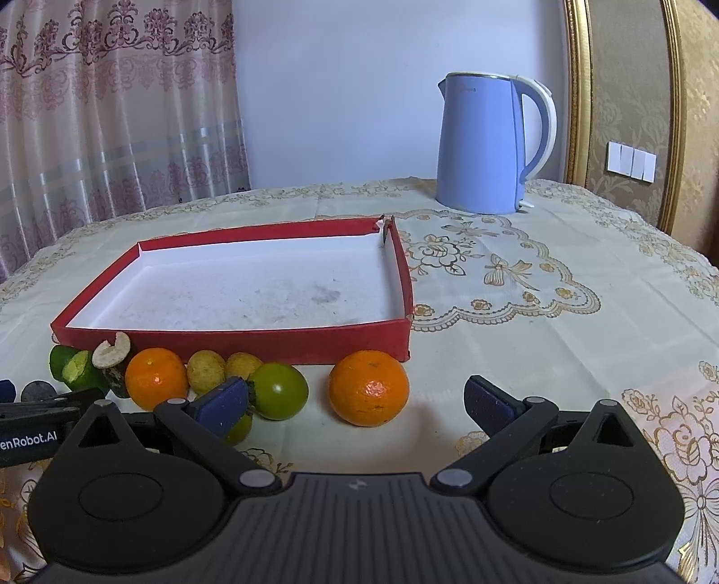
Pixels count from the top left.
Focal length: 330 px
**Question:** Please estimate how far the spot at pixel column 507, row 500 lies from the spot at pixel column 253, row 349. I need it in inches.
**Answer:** ~7.2 inches.

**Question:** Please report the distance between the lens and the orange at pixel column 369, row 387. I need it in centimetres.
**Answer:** ~16.2 centimetres.

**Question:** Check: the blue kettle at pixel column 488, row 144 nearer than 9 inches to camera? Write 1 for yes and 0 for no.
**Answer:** 0

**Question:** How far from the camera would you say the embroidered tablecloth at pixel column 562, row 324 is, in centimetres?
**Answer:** ~24.1 centimetres.

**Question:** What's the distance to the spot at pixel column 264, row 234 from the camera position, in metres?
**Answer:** ~0.358 metres.

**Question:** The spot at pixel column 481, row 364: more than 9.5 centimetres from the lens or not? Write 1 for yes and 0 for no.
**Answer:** 1

